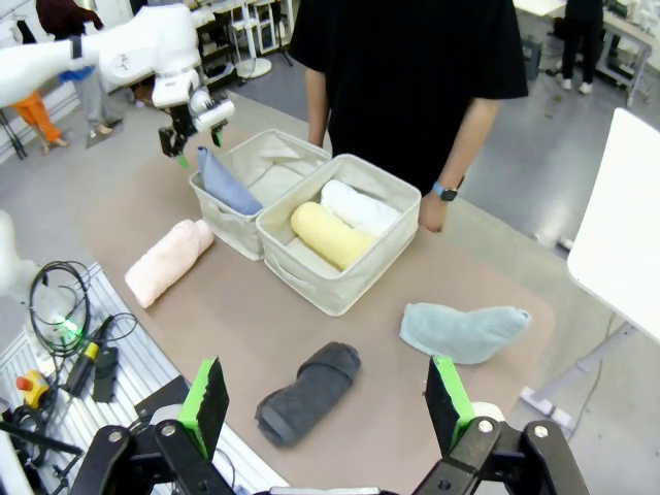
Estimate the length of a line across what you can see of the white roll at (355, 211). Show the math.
Physical size ≈ 7.4 cm
Opposite edges: (349, 225), (364, 195)
Size in pixels = √((364 − 349)² + (225 − 195)²) = 34 px
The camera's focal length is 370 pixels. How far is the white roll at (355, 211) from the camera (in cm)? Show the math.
Distance = focal length × physical size ÷ size in pixels = 370 × 7.4 ÷ 34 = 80.5 cm
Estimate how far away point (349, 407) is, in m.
0.622
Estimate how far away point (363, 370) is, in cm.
66.1
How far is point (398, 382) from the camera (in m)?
0.644
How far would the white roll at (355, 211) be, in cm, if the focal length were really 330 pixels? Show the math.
Distance = focal length × physical size ÷ size in pixels = 330 × 7.4 ÷ 34 = 71.8 cm
